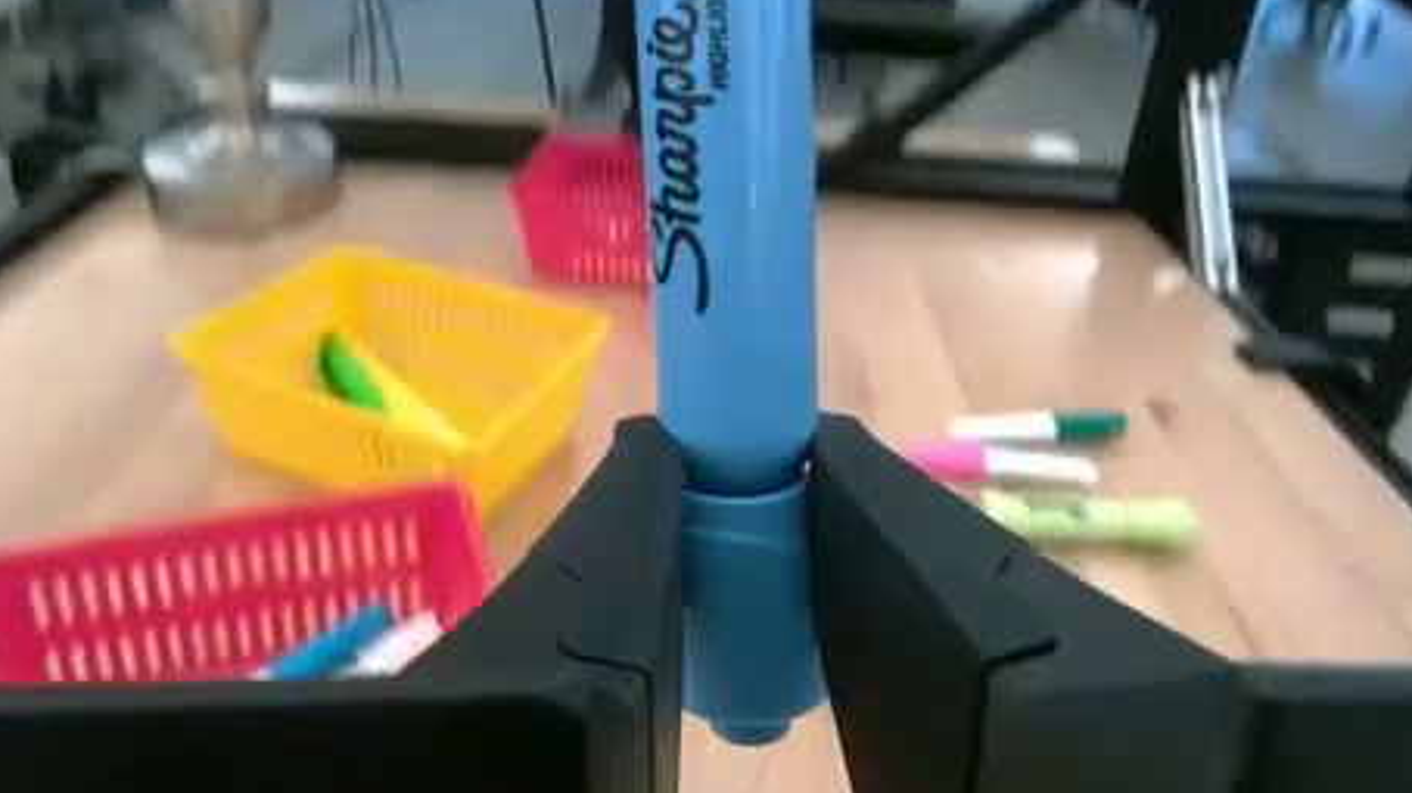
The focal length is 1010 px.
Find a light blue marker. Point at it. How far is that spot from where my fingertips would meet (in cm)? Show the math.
Where the fingertips would meet: at (732, 456), depth ≈ 11.0 cm
Light blue marker: at (719, 147), depth ≈ 9.5 cm
Forward = object depth - fingertip depth = 9.5 - 11.0 = -1.5 cm
Right of the fingertips ≈ -0.3 cm
Down from the fingertips ≈ -3.2 cm
Distance = √(forward² + right² + down²) = √((-1.5)² + (-0.3)² + (-3.2)²) = 3.5 cm
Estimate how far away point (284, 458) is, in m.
0.427
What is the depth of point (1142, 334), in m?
0.586
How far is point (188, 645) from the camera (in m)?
0.329
